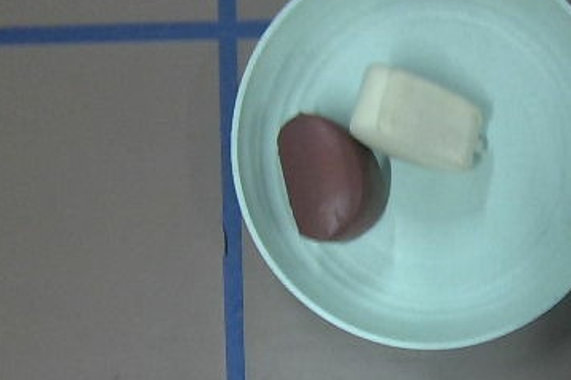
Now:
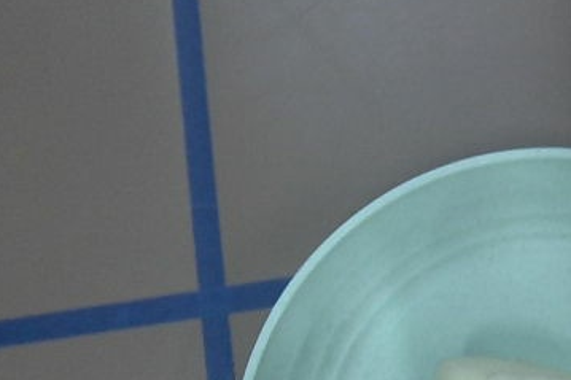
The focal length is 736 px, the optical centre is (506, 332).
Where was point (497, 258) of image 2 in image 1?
[417, 22]
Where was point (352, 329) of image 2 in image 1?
[318, 57]
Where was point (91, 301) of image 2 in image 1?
[145, 18]
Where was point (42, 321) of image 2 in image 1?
[110, 28]
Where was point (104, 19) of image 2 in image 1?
out of view
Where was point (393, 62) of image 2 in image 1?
out of view
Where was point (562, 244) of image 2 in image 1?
[461, 18]
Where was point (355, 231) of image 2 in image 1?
out of view
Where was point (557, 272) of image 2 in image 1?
[456, 38]
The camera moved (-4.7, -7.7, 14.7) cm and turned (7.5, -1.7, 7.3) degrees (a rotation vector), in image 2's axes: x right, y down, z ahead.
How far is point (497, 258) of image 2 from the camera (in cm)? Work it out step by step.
Same point in image 1: (417, 22)
Lens distortion: small
With the camera's turn undone = (417, 22) rotated by (-7.5, 1.7, -7.3) degrees = (412, 142)
Shift in y = 142 - 258 = -116 px
Pixels from centre = 142 - 332 = -190 px
Depth = (focal length × move down - pixels from centre × move ahead) / shift = (736 × (-7.7) - (-190) × 14.7) / (-116) = (-5667.2 - (-2793)) / (-116) = -2874.2 / (-116) = 24.8 cm
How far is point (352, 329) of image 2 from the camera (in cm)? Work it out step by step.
Same point in image 1: (318, 57)
Lens distortion: small
With the camera's turn undone = (318, 57) rotated by (-7.5, 1.7, -7.3) degrees = (322, 187)
Shift in y = 187 - 329 = -142 px
Pixels from centre = 187 - 332 = -145 px
Depth = (focal length × move down - pixels from centre × move ahead) / shift = (736 × (-7.7) - (-145) × 14.7) / (-142) = (-5667.2 - (-2131.5)) / (-142) = -3535.7 / (-142) = 24.9 cm
